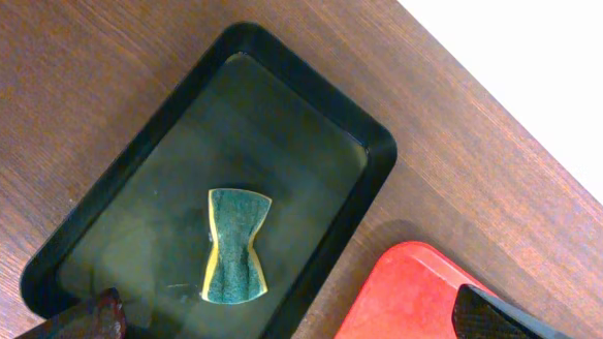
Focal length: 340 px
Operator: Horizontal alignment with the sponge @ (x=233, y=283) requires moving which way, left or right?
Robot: Left
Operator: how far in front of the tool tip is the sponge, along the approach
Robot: About 13.6 cm
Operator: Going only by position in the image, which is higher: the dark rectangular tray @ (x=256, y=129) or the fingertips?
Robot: The dark rectangular tray @ (x=256, y=129)
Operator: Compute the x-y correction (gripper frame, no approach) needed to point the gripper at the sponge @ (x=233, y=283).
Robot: Left: 4.5 cm, then down: 11.5 cm
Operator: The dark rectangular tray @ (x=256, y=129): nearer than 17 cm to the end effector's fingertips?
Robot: No
